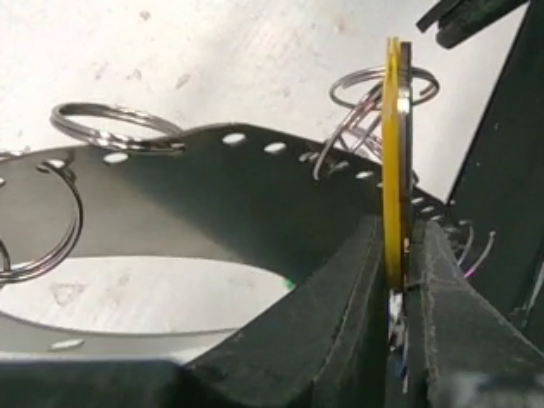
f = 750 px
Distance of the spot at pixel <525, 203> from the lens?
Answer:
The camera is 0.407 metres from the spot at pixel <525, 203>.
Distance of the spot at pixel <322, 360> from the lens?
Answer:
The camera is 0.081 metres from the spot at pixel <322, 360>.
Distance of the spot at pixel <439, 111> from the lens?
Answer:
The camera is 0.424 metres from the spot at pixel <439, 111>.
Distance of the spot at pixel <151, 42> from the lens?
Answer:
The camera is 0.420 metres from the spot at pixel <151, 42>.
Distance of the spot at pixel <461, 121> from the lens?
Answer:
The camera is 0.423 metres from the spot at pixel <461, 121>.
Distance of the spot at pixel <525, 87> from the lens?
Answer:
The camera is 0.433 metres from the spot at pixel <525, 87>.
